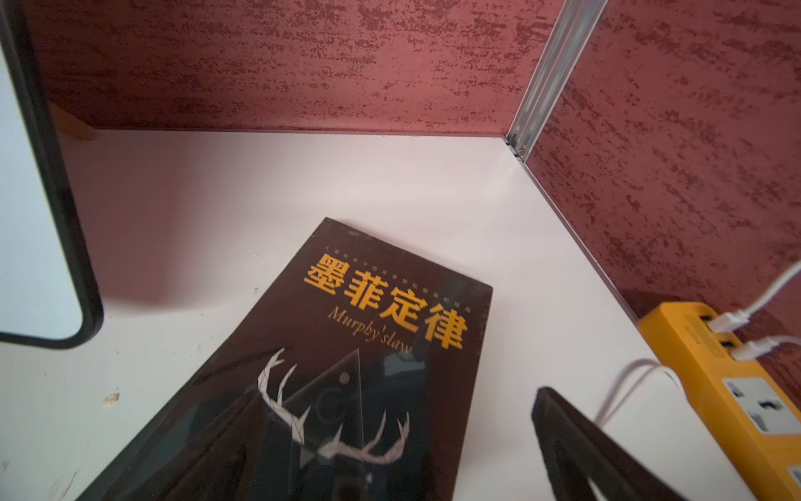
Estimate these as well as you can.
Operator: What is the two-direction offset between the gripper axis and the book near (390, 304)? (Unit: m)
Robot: left 0.005 m, down 0.036 m
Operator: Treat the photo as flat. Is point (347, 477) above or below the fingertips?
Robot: below
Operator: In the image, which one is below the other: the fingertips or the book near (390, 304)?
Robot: the fingertips
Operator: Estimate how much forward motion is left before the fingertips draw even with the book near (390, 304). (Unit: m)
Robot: 0.100 m
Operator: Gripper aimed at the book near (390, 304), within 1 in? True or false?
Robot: false
